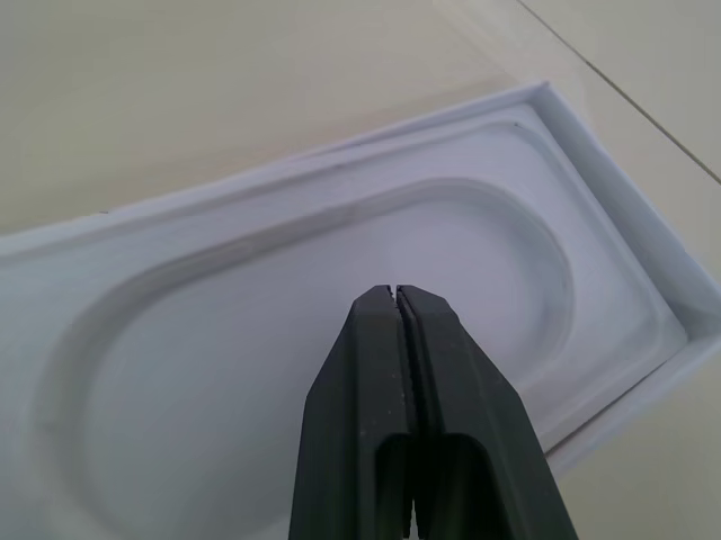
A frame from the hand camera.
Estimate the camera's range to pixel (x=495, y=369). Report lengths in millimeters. ~68 mm.
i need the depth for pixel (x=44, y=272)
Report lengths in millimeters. ~93 mm.
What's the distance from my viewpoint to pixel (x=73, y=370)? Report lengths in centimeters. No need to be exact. ~8 cm.
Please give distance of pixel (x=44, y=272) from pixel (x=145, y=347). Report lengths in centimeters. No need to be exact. ~3 cm.
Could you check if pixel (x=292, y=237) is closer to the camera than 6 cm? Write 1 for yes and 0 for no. 0
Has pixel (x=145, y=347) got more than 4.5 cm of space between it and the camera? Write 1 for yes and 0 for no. 1
